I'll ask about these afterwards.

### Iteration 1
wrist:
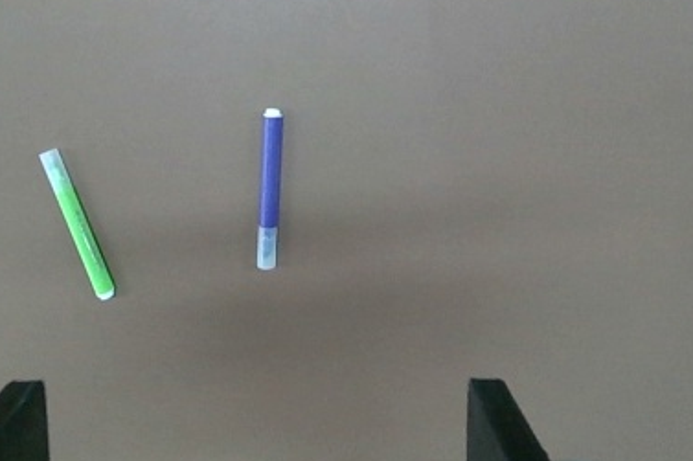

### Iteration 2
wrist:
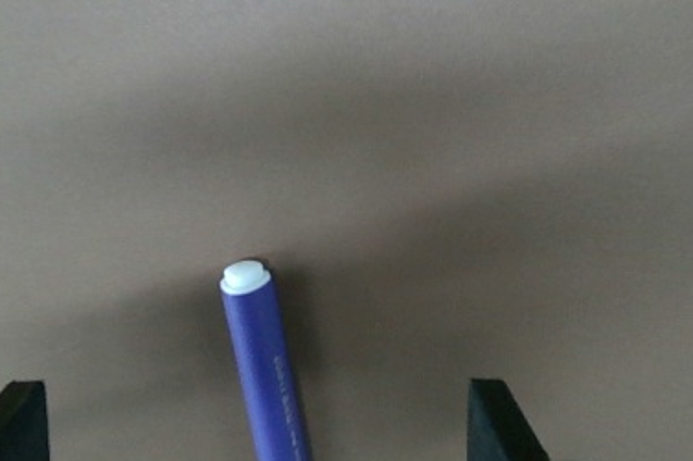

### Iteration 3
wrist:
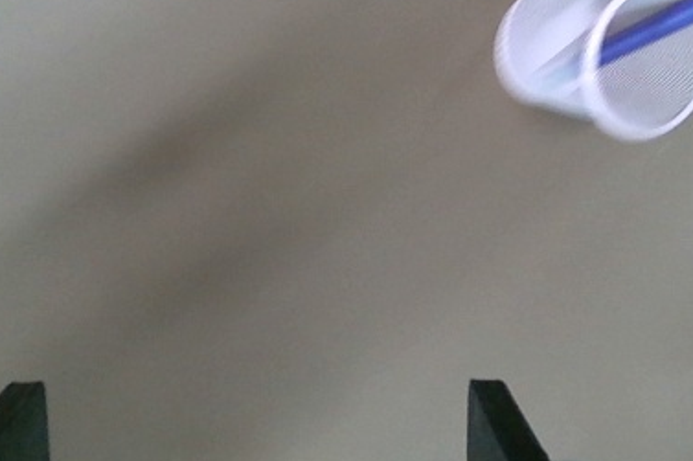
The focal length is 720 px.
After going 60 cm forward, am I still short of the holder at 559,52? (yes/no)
No.

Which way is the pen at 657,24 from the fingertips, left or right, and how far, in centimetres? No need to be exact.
21 cm to the right.

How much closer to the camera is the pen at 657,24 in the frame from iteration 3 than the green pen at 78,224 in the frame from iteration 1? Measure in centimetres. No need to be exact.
17 cm.

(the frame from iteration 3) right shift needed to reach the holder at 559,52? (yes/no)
Yes.

